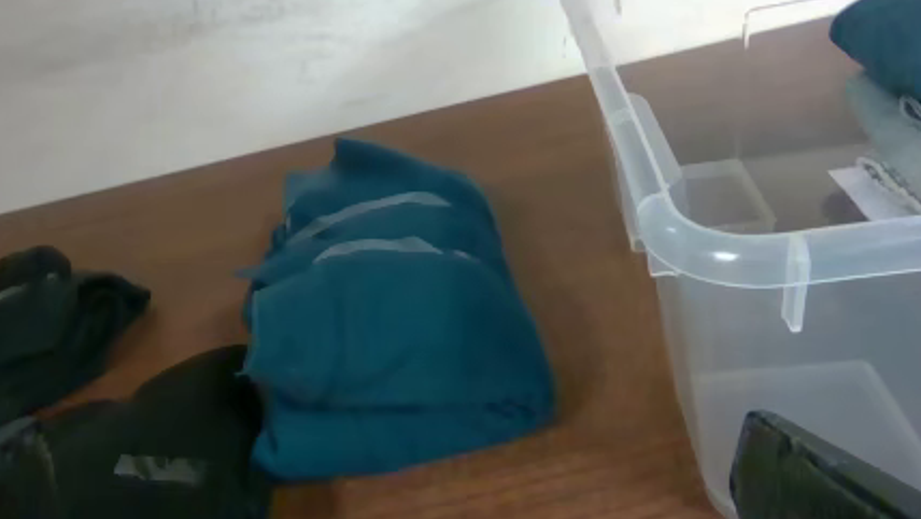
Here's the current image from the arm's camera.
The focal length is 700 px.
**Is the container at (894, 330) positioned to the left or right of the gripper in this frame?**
right

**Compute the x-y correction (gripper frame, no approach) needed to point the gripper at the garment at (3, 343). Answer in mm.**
223 mm to the left; 168 mm down

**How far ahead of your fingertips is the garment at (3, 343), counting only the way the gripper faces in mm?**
245 mm

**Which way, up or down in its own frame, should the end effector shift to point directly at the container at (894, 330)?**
down

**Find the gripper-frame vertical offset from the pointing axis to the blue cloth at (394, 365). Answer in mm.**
105 mm down

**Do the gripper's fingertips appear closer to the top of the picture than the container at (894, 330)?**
no

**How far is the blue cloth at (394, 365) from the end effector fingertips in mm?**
183 mm

